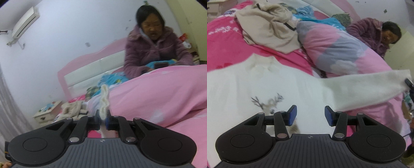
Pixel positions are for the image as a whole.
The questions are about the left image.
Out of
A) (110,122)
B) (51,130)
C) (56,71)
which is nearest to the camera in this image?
(51,130)

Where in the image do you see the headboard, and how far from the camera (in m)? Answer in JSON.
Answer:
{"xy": [90, 69], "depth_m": 1.294}

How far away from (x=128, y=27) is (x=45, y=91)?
1664mm

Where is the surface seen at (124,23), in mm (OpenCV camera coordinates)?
(284, -841, 1053)

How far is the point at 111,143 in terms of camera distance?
0.053m

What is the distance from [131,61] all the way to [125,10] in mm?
969

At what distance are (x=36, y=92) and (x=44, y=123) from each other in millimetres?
589

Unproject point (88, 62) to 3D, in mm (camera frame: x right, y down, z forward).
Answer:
(-197, -333, 1282)

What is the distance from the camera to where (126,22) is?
3.428 feet

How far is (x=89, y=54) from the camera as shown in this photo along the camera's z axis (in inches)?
49.13

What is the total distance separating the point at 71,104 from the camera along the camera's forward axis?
75.2 centimetres

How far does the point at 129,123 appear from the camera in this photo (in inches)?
3.21

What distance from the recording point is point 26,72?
1324 mm

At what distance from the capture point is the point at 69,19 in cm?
110.7

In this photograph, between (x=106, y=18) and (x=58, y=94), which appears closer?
(x=106, y=18)

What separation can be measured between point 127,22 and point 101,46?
0.500 metres

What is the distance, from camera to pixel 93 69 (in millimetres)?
1287

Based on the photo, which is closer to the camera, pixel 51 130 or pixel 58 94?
pixel 51 130
